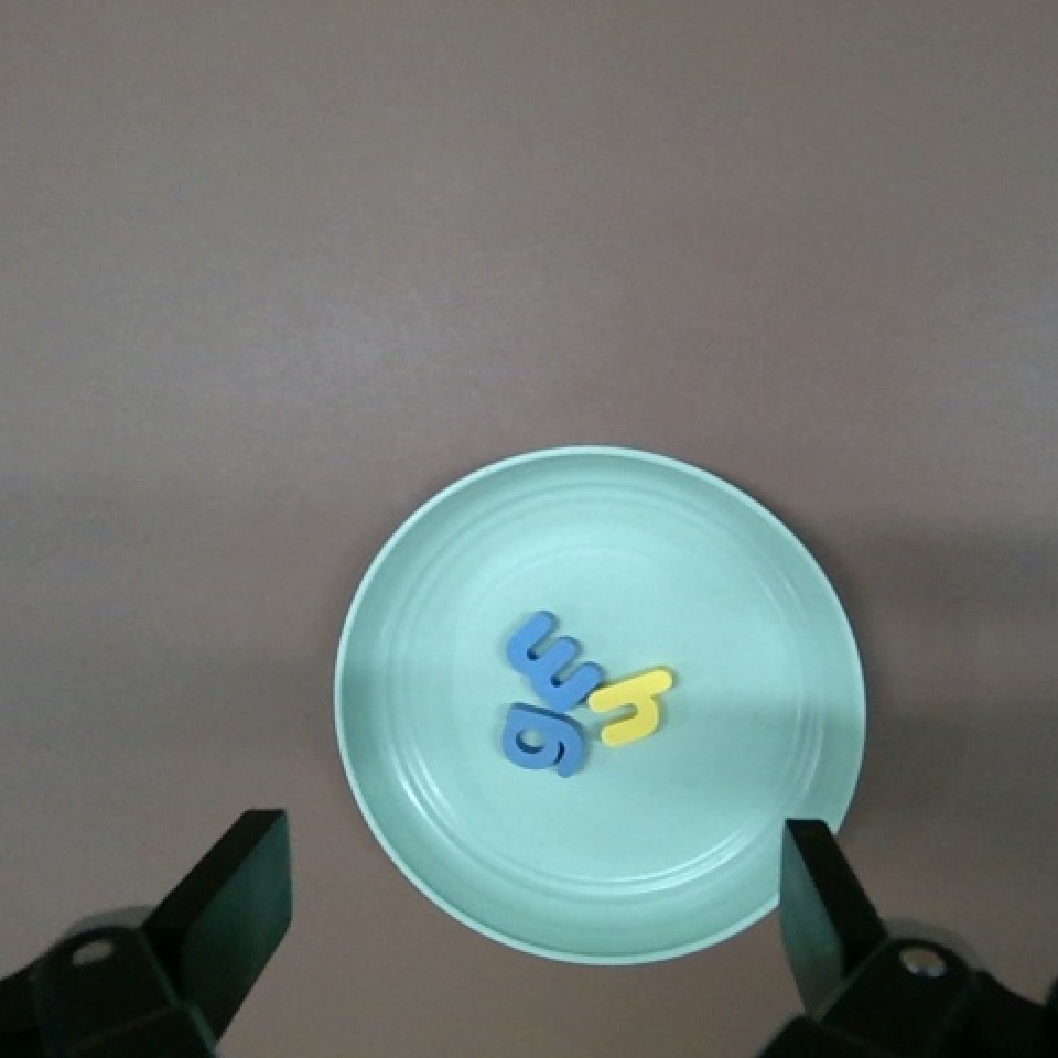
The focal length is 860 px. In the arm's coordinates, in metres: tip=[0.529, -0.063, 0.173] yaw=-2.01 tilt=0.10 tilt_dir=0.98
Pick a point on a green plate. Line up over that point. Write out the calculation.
Green plate: pixel (640, 858)
Spot straight below the gripper: (611, 664)
Error right in the image ≈ 0.011 m
Error up in the image ≈ -0.079 m
Image right, in the arm's axes = (cos(yaw), sin(yaw)) = (cos(-2.01), sin(-2.01)) = (-0.425, -0.905)
Image up, in the arm's axes = (-sin(yaw), cos(yaw)) = (0.905, -0.425)
Move = error right × image right + error up × image up = 0.011 × (-0.425, -0.905) + (-0.079) × (0.905, -0.425) = (-0.076, 0.024) m
Target = tip + move = (0.529, -0.063) + (-0.076, 0.024) = (0.453, -0.039) m
Length of the move = √((-0.076)² + 0.024²) = 0.080 m
Lined up to begin with (within 0.02 m)? 0.080 ≥ 0.02, so no
